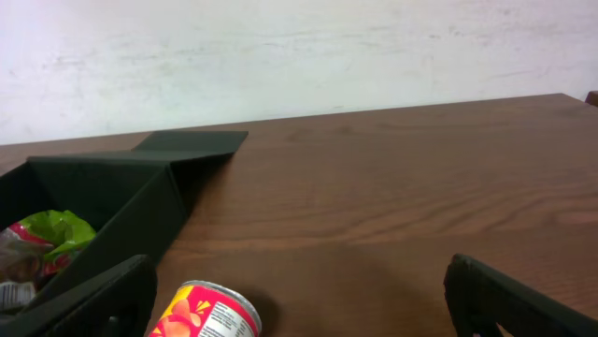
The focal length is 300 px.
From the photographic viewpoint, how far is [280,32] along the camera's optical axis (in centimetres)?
53.8

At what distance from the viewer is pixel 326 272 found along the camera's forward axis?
0.289 m

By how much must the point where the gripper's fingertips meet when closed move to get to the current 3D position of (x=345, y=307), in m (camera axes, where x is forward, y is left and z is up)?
(0.163, -0.042, -0.085)

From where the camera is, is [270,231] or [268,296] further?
[270,231]

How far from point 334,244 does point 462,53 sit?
18.75 inches

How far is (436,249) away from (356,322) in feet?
0.378

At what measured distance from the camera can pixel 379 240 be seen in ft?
1.043

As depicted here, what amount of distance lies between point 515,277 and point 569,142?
0.309 metres

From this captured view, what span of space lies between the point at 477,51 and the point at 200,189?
1.836 ft

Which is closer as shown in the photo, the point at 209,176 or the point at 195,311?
the point at 195,311

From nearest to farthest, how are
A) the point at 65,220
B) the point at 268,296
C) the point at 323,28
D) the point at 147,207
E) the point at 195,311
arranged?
the point at 195,311
the point at 268,296
the point at 147,207
the point at 65,220
the point at 323,28

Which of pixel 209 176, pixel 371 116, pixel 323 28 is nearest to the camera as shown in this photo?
pixel 209 176

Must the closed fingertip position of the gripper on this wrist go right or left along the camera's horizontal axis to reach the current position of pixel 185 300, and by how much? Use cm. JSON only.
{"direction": "left", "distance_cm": 7.3}

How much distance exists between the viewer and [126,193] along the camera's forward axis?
36.4cm

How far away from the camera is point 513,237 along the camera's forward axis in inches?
12.01

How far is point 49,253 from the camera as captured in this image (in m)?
0.304

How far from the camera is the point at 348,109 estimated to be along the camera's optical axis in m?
0.618

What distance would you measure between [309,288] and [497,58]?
577 millimetres

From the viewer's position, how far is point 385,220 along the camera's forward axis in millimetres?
343

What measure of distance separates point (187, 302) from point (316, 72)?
47.8 cm

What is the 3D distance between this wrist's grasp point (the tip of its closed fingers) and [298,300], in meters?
0.191

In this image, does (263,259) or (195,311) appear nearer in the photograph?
(195,311)

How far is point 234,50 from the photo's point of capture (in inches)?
21.63

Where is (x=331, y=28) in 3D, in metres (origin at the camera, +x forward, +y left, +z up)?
(0.538, -0.062, 0.247)

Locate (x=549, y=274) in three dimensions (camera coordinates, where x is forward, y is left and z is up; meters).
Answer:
(0.267, -0.225, -0.095)

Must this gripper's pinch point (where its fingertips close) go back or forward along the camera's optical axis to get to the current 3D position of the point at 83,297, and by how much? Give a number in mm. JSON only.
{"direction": "back", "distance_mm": 29}

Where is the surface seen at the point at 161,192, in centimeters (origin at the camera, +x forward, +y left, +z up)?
(32.0, 14.3, -2.7)
